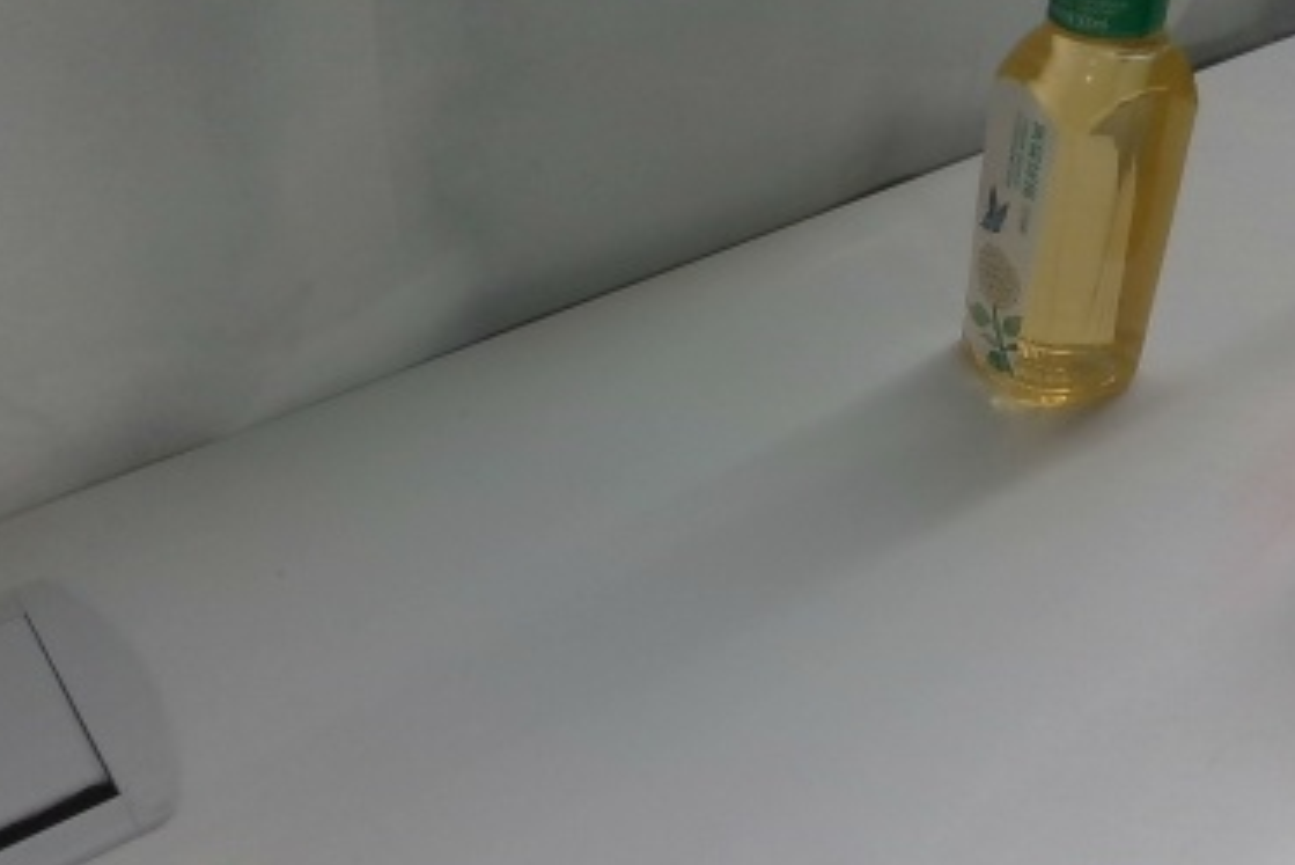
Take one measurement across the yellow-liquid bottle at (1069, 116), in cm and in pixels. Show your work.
Physical span ≈ 6.4 cm
Opposite edges: (991, 99), (1184, 142)
Apparent span = sqrt((1184 - 991)^2 + (142 - 99)^2) = 198 px
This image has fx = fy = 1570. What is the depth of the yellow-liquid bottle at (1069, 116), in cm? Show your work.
Distance = focal length * physical span / apparent span = 1570 * 6.4 / 198 = 50.7 cm
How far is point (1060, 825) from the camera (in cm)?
42.1
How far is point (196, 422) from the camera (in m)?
0.570
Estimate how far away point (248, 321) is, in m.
0.562
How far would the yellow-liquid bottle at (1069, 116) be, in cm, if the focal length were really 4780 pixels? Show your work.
Distance = focal length * physical span / apparent span = 4780 * 6.4 / 198 = 154.5 cm
